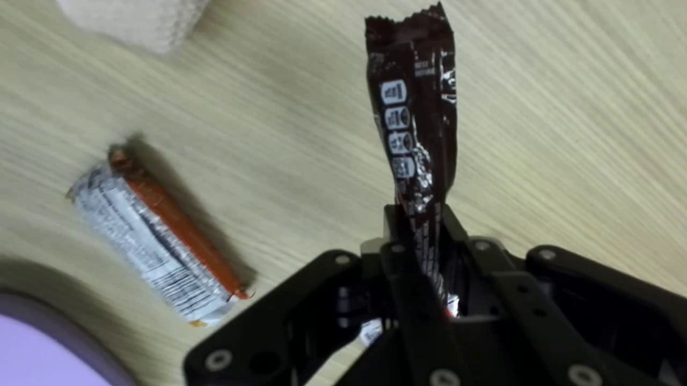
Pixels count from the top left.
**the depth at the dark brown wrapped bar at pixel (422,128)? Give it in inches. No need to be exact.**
5 in, roughly.

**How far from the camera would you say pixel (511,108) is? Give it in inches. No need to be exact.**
Close to 10 in.

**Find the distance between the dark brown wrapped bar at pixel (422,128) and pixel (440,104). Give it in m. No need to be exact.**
Close to 0.01 m.

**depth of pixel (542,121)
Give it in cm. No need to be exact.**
Depth: 25 cm.

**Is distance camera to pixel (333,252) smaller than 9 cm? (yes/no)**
no

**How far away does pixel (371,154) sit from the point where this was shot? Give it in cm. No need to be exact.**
24 cm, roughly.

